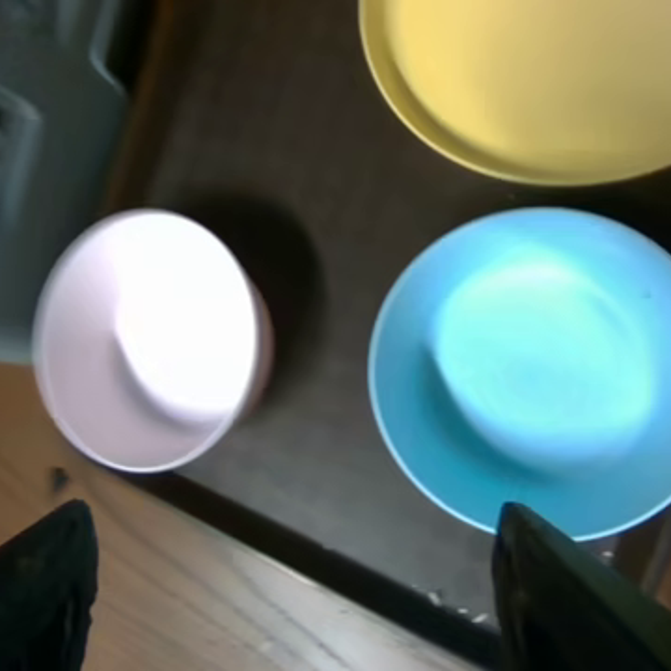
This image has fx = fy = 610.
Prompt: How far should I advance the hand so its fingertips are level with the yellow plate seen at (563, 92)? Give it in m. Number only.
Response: 0.209

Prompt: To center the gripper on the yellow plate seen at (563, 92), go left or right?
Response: right

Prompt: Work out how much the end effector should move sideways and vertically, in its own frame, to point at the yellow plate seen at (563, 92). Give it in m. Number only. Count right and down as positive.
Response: (0.118, -0.058)

